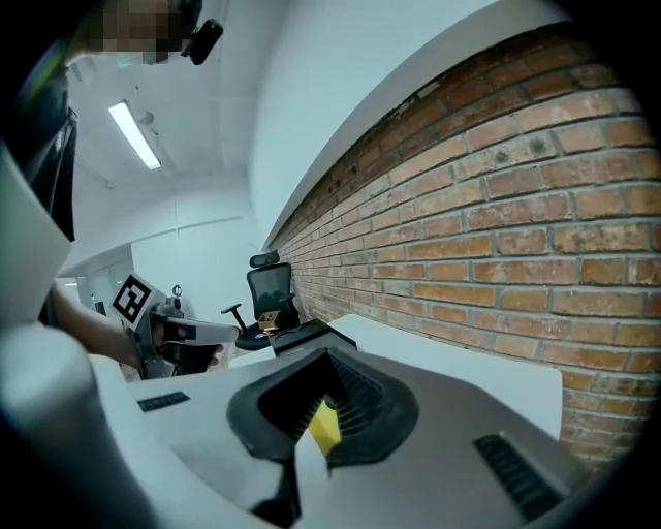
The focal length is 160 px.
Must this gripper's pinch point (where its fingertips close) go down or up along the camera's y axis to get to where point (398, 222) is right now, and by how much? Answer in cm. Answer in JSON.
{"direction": "up", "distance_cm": 19.6}

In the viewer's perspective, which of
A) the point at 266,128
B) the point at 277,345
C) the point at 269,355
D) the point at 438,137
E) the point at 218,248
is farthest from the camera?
the point at 218,248

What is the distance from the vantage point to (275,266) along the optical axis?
1580mm

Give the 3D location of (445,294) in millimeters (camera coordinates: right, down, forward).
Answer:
(308, 71, 364)

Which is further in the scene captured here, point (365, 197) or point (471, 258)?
point (365, 197)

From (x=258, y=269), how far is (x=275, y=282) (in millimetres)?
243

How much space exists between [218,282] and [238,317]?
1537mm

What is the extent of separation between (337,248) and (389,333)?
18.30 inches

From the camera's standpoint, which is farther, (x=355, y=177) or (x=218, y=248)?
(x=218, y=248)

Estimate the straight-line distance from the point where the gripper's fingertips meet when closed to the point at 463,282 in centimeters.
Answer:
39.4

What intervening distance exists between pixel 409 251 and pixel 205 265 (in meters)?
3.02

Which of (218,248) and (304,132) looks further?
(218,248)

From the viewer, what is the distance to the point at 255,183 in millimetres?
1808

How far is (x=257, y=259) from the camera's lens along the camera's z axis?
1560 mm

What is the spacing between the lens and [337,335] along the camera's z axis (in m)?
0.47

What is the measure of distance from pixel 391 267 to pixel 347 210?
0.31 m

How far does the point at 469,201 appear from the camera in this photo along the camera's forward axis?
26.7 centimetres

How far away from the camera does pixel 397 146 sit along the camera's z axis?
374 mm

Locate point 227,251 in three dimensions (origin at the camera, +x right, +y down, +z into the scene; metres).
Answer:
(-1.817, -0.301, 2.440)

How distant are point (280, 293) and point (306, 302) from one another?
30.0cm

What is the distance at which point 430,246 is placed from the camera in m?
0.38

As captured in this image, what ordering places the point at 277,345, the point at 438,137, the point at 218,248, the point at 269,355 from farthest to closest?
the point at 218,248 > the point at 269,355 > the point at 277,345 > the point at 438,137

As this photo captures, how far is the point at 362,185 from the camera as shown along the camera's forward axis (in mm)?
541

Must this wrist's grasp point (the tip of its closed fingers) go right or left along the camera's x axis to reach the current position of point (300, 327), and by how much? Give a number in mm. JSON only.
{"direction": "left", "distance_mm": 110}

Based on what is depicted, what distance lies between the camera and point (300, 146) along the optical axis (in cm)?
58.7

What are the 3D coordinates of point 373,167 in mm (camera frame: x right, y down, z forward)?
(144, -347, 473)

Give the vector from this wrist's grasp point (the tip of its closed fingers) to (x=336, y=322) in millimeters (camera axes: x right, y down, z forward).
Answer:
(29, 203, 607)
